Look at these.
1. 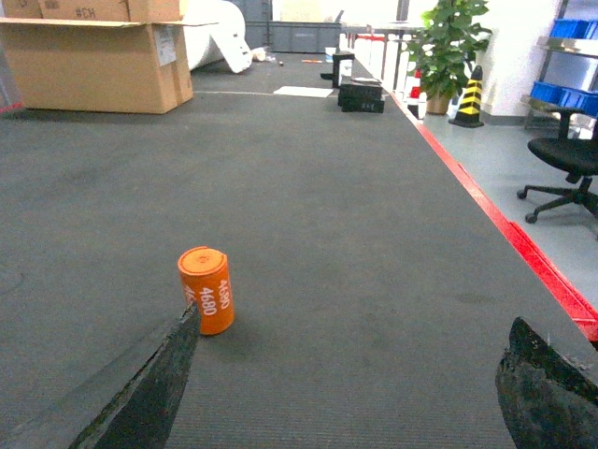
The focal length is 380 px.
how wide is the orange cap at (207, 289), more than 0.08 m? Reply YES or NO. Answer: NO
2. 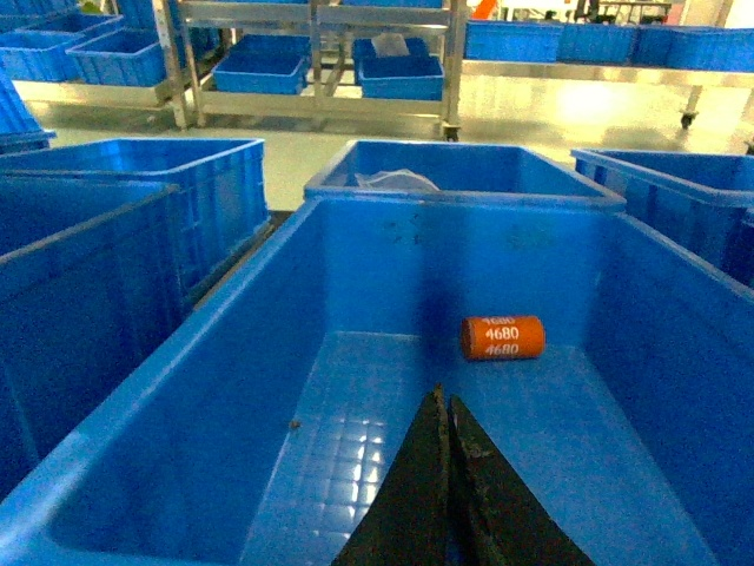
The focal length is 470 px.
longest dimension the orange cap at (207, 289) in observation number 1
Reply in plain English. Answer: That's around 0.090 m.
